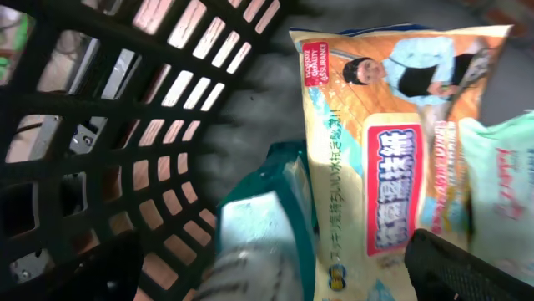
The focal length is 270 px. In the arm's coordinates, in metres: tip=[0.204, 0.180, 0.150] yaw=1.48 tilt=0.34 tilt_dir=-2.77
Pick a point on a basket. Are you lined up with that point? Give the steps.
Basket: at (99, 125)
Where the gripper would land: (266, 246)
Error right in the picture ~ -0.088 m
Error up in the picture ~ 0.038 m
Picture right, in the arm's axes = (cos(yaw), sin(yaw)) = (cos(1.48), sin(1.48)) = (0.091, 0.996)
Picture up, in the arm's axes = (-sin(yaw), cos(yaw)) = (-0.996, 0.091)
Move = error right * picture right + error up * picture up = -0.088 * (0.091, 0.996) + 0.038 * (-0.996, 0.091) = (-0.046, -0.084) m
Target = tip + move = (0.204, 0.180) + (-0.046, -0.084) = (0.158, 0.096) m
Length of the move = sqrt((-0.046)**2 + (-0.084)**2) = 0.096 m
Lined up (within 0.02 m)? 0.096 >= 0.02, so no
